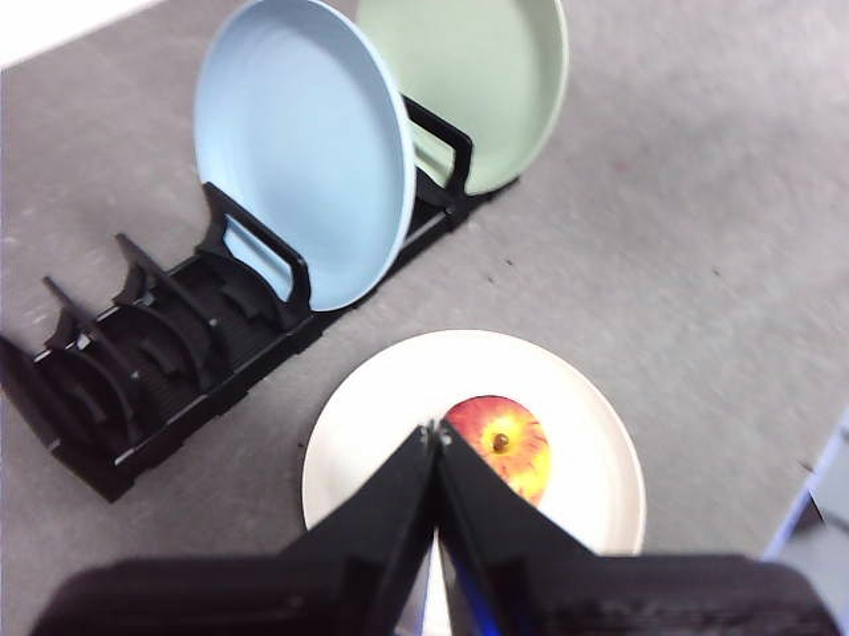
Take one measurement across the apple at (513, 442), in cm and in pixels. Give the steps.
Physical size: about 6.1 cm
Edges: (470, 399), (549, 478)
Size in pixels = sqrt((549 - 470)^2 + (478 - 399)^2) = 112 px
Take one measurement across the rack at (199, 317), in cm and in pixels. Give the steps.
Physical size: about 17.7 cm
Edges: (32, 427), (275, 233)
Size in pixels = sqrt((275 - 32)^2 + (427 - 233)^2) = 311 px
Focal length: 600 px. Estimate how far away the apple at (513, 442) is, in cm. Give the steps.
Depth = focal length * physical size / size in pixels = 600 * 6.1 / 112 = 32.7 cm
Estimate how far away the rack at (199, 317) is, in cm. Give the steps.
Depth = focal length * physical size / size in pixels = 600 * 17.7 / 311 = 34.1 cm
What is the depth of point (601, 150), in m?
0.576
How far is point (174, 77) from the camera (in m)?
0.625
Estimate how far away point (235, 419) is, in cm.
41.1
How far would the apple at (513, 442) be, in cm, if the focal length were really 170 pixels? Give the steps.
Depth = focal length * physical size / size in pixels = 170 * 6.1 / 112 = 9.3 cm
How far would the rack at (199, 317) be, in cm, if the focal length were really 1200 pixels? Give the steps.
Depth = focal length * physical size / size in pixels = 1200 * 17.7 / 311 = 68.3 cm
